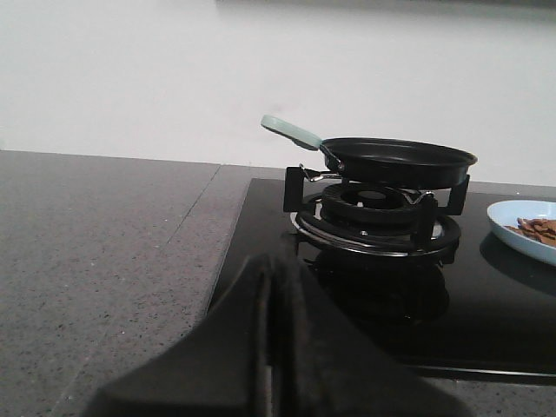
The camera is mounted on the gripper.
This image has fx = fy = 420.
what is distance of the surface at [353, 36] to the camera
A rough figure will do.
68 centimeters
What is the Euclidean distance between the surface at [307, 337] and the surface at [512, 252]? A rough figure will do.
43 centimeters
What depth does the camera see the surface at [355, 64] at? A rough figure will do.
70 centimeters
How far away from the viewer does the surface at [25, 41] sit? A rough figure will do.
70 centimeters
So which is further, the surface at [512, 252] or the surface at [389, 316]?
The surface at [512, 252]
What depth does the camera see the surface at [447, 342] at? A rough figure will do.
28 centimeters
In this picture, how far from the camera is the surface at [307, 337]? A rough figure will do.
7 centimeters
